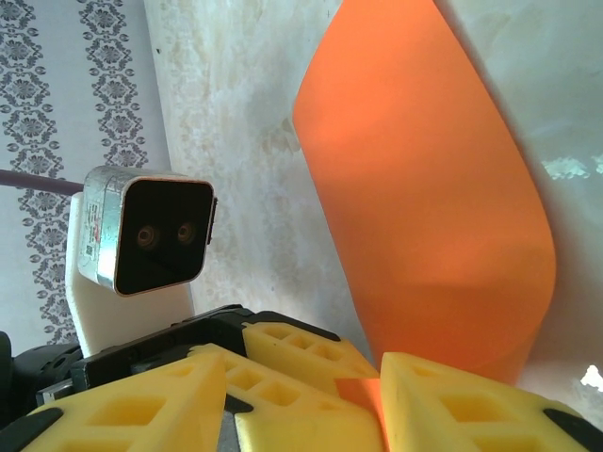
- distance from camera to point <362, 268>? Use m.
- 0.161 meters
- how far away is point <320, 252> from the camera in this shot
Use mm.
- 192 millimeters
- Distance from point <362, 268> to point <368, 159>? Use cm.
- 4.7 centimeters
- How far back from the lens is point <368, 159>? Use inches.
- 5.7 inches
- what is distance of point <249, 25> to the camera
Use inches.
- 9.1 inches
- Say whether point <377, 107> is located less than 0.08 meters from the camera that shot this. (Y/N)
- N
